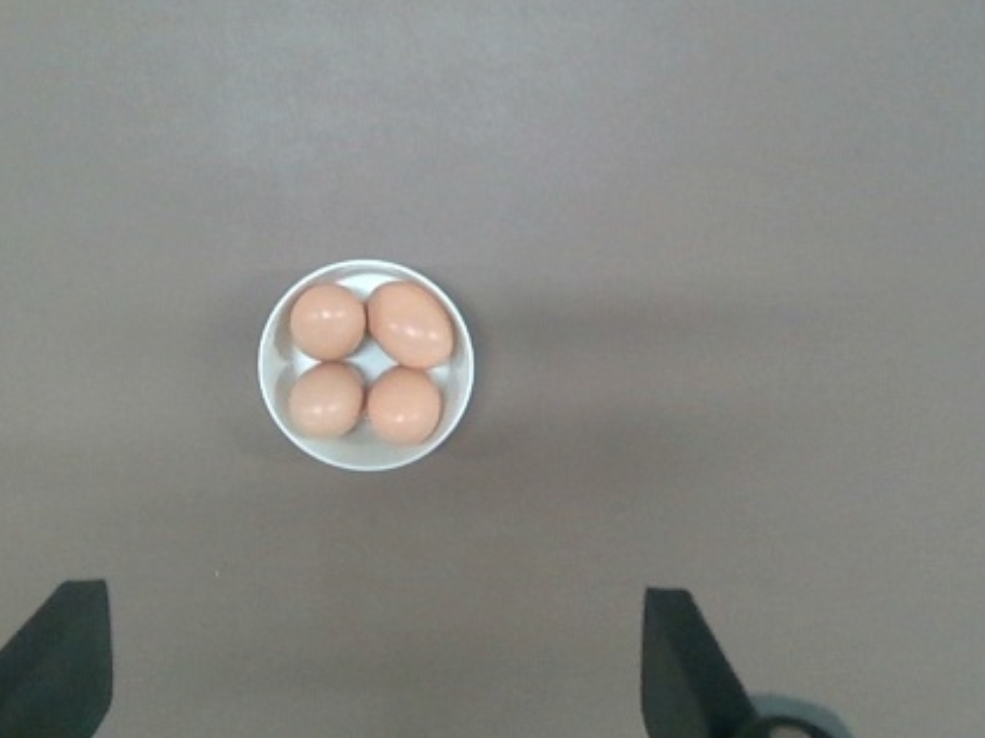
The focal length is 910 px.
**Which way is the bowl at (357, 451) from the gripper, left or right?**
left

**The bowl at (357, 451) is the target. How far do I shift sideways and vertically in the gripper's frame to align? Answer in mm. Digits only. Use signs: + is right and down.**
(-35, 78)

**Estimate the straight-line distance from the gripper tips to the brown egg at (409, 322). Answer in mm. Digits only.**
340

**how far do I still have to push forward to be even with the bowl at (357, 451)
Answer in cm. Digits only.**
34.5

